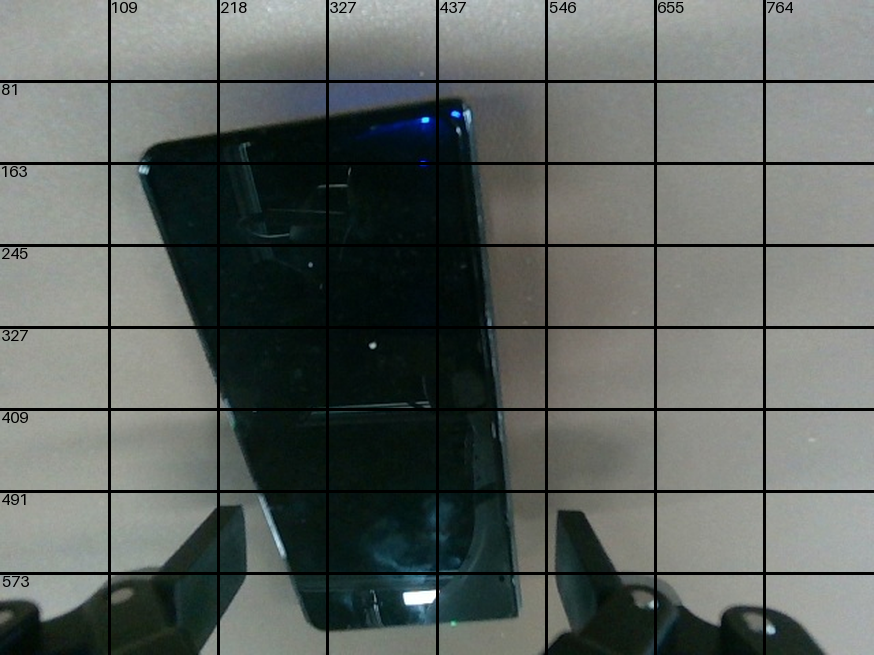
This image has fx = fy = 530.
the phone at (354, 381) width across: 6.7 cm
